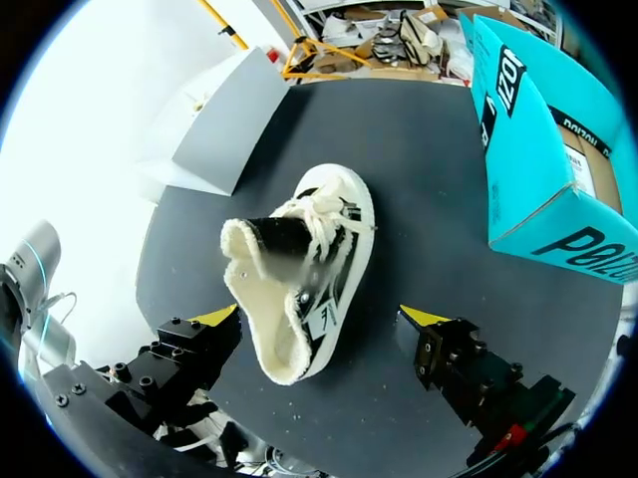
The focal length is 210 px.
how far away is the point at (168,144) from the camera in this shot
It's roughly 48.1 centimetres from the lens.

Which is the far one, the point at (210,198) or the point at (400,144)?
The point at (210,198) is farther.

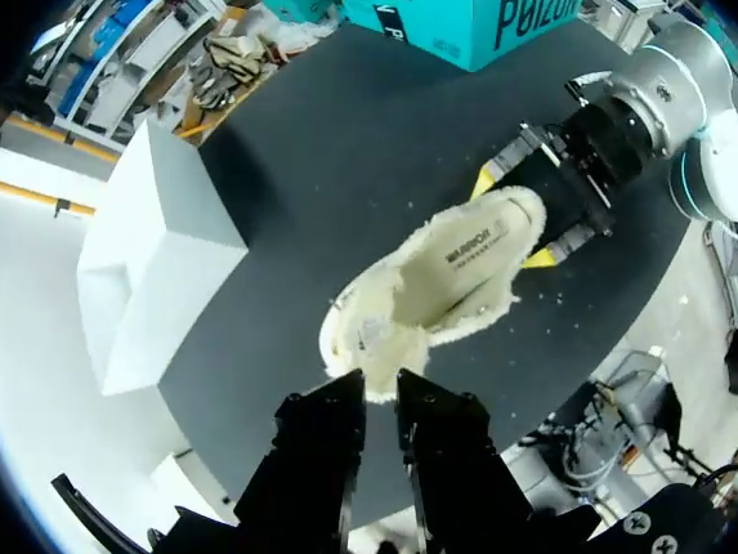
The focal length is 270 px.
how far away is the point at (316,108) from the camera in this shot
It's roughly 34.5 centimetres from the lens.

Which is the far one, the point at (447,309) or the point at (283,362)?
The point at (283,362) is farther.

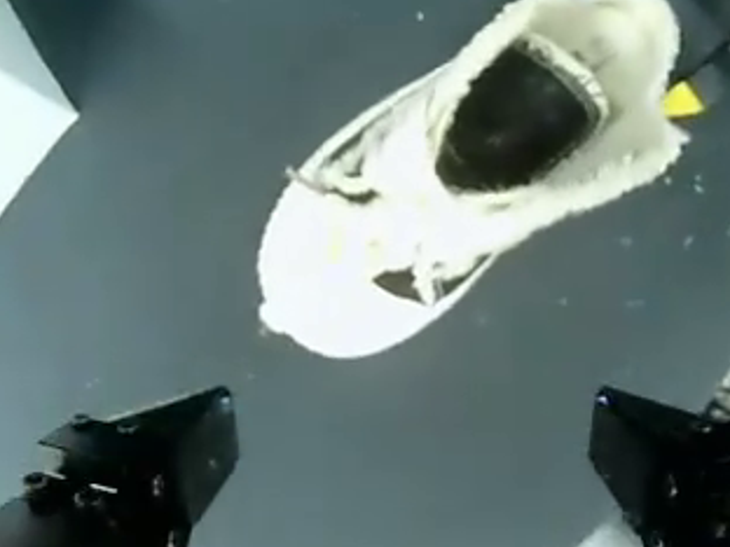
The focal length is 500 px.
how far away is the point at (249,134) from the camera in this shot
It's roughly 26.3 centimetres from the lens.

